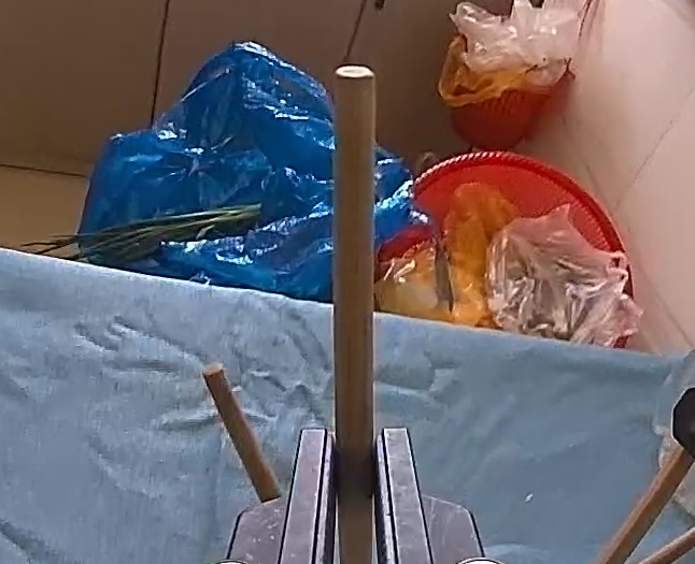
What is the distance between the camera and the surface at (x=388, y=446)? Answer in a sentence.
The surface at (x=388, y=446) has a depth from the camera of 115 millimeters.

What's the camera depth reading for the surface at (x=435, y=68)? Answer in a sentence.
The distance from the camera to the surface at (x=435, y=68) comes out to 1290 millimeters.

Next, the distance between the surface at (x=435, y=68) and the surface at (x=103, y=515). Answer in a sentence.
The distance of the surface at (x=435, y=68) from the surface at (x=103, y=515) is about 1170 millimeters.

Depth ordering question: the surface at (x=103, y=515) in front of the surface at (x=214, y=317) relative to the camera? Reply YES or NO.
YES.

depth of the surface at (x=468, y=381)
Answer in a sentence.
From the viewpoint of this photo, the surface at (x=468, y=381) is 432 millimeters away.

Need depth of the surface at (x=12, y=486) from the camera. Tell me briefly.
The scene depth at the surface at (x=12, y=486) is 296 millimeters.

